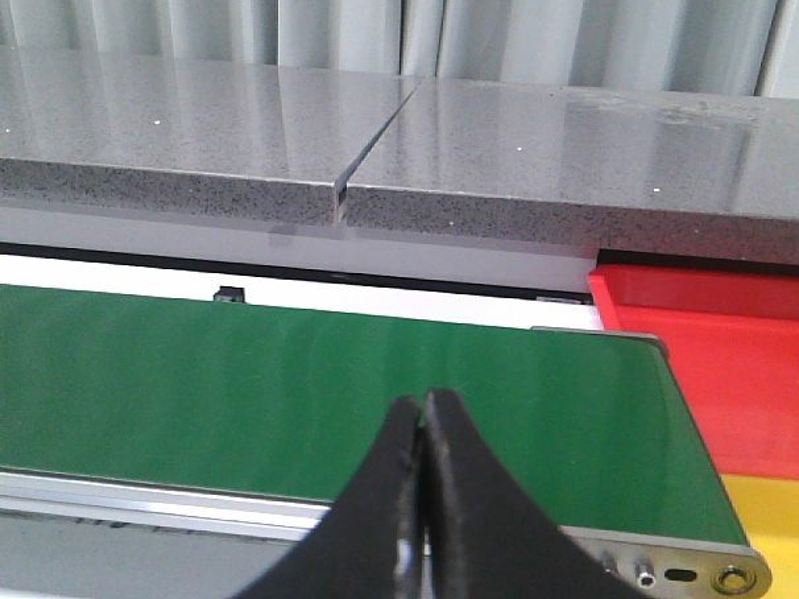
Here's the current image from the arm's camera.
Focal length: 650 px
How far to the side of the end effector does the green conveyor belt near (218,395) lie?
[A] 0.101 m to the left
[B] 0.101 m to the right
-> [A] 0.101 m to the left
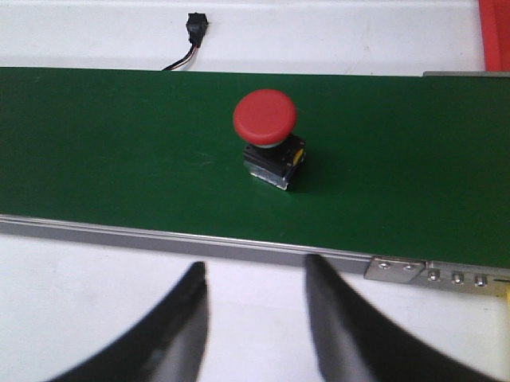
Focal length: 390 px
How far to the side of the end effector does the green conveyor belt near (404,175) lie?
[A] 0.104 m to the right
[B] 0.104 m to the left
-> [A] 0.104 m to the right
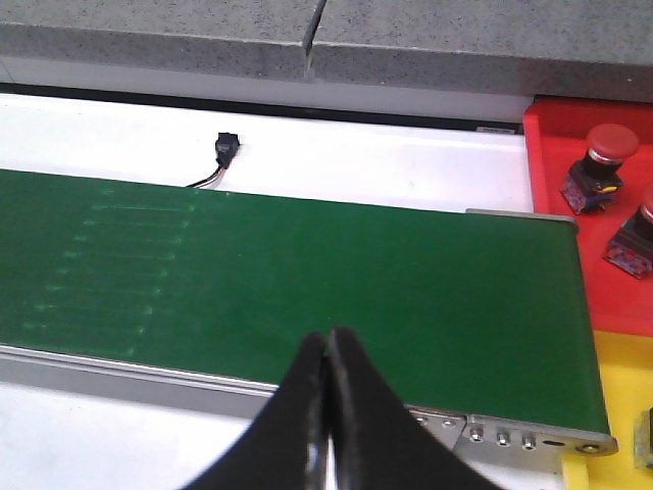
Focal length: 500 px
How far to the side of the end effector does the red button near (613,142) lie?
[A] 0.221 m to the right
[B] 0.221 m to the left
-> [A] 0.221 m to the right
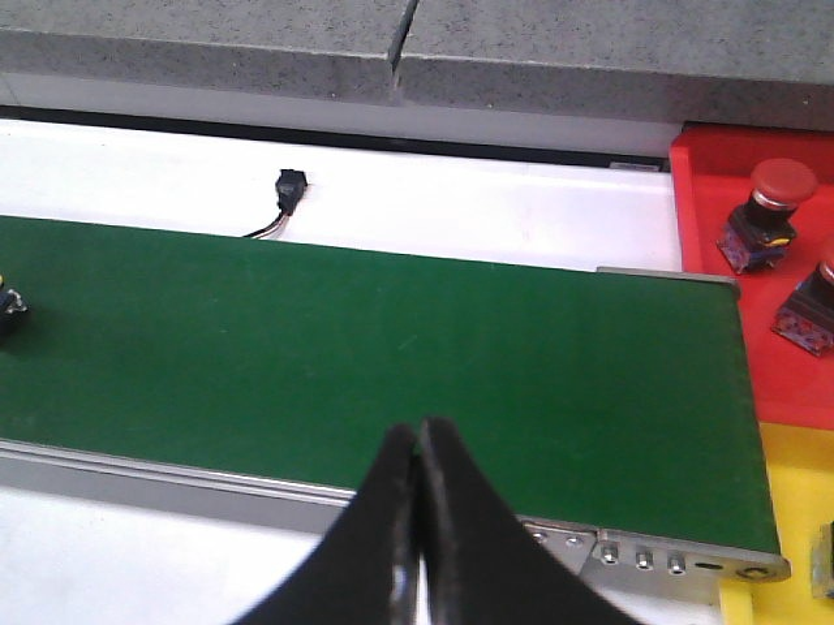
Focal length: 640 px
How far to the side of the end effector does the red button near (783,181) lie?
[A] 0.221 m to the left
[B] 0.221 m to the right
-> [B] 0.221 m to the right
